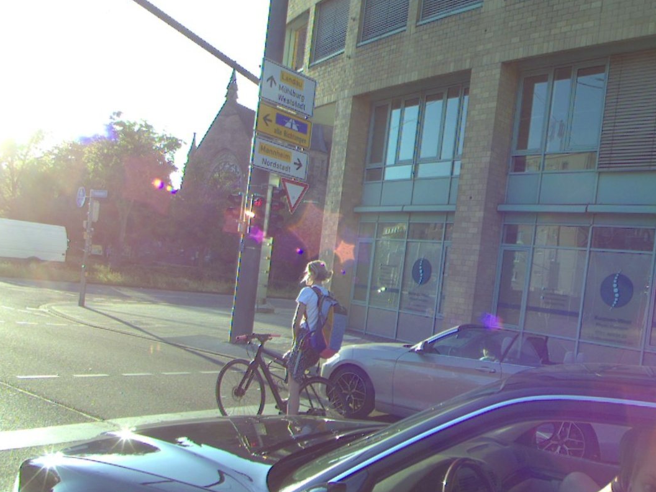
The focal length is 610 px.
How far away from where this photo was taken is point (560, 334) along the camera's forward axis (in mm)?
13141

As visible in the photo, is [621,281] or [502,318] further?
[502,318]

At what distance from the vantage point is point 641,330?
38.9 ft

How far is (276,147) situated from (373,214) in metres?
5.38

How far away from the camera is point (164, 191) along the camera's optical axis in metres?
62.6

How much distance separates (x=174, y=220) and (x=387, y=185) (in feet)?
175

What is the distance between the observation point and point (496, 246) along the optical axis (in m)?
14.4

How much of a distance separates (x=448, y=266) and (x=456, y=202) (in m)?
1.61

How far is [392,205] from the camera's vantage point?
700 inches

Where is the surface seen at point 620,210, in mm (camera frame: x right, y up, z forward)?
(6033, 724, 12171)

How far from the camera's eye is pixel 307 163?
47.2 feet

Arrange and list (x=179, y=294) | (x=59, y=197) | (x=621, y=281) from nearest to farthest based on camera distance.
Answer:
(x=621, y=281)
(x=179, y=294)
(x=59, y=197)

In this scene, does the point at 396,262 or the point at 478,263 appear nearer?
the point at 478,263

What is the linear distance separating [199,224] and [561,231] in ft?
147

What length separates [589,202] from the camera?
42.6ft

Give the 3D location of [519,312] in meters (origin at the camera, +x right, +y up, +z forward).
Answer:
(4.51, -1.50, 13.97)

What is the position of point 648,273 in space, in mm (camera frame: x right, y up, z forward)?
(6544, -520, 11916)

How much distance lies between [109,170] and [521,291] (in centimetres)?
4325

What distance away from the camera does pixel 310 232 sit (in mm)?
76876

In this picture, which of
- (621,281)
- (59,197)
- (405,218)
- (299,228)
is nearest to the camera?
(621,281)

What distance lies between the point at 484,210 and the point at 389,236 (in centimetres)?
539

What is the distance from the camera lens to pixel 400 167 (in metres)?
17.9

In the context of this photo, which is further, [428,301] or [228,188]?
[228,188]
